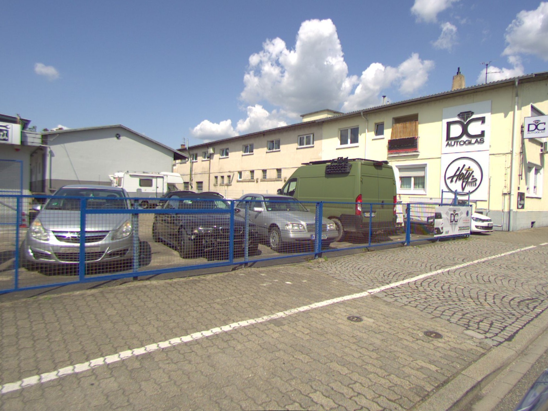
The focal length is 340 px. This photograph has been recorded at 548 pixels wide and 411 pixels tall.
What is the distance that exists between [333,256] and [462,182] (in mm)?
13900

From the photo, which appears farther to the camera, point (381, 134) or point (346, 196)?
point (381, 134)

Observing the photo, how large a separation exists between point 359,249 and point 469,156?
41.8 ft

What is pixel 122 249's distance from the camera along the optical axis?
5.78 meters

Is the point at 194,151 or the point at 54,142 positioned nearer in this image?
the point at 54,142

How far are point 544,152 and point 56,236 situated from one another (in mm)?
23425

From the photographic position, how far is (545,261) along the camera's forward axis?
815 cm

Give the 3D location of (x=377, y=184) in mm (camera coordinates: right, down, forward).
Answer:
(3239, -645, 10556)

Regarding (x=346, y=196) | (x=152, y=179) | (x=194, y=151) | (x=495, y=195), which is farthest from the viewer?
(x=194, y=151)

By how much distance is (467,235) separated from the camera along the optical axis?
42.9 ft

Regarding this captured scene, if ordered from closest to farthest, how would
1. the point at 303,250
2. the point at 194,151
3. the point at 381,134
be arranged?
the point at 303,250 → the point at 381,134 → the point at 194,151

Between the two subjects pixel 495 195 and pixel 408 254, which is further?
pixel 495 195

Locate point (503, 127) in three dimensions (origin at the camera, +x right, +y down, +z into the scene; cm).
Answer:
(1162, -378, 1686)

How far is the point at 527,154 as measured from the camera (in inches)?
663

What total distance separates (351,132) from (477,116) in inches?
449

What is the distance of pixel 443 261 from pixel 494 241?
5696 mm

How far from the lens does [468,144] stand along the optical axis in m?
18.1

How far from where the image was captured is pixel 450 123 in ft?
61.5

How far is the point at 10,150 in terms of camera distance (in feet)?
38.0

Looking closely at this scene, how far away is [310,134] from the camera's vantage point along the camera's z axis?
27806mm

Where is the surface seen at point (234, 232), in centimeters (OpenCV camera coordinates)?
(-83, 55, 723)

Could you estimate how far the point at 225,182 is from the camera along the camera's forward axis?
37.7 metres

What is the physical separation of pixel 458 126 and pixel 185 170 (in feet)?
116
